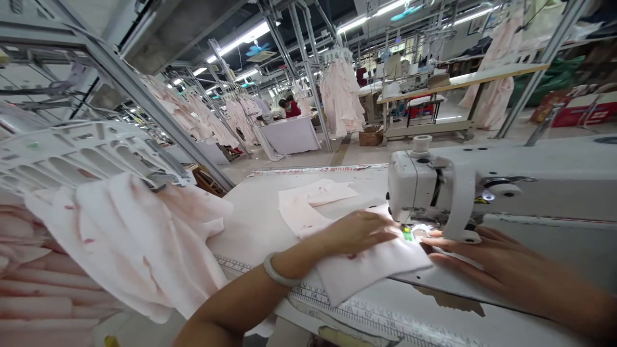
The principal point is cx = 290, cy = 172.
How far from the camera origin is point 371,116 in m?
3.070

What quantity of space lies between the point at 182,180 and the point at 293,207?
274 millimetres

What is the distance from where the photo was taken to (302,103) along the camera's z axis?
225.2 cm

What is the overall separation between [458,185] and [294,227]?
0.318m

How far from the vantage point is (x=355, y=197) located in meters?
0.414

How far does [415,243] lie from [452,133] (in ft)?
8.921

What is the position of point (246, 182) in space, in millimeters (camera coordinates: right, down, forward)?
(-199, 60, 682)

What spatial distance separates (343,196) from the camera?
42.6 cm

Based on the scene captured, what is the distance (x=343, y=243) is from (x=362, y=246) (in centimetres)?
3.0

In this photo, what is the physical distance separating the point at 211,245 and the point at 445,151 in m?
0.539

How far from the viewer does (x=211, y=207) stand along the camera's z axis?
0.332m

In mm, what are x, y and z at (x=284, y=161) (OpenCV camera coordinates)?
(-109, -273, 2808)

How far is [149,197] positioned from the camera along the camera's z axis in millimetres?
236

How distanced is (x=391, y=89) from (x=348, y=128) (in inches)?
28.71

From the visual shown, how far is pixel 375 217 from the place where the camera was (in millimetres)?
280

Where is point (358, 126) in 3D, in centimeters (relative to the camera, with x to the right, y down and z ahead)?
(101.1, -90.3, 220.9)

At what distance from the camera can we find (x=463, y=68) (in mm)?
3899

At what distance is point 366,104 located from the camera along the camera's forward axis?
2908mm
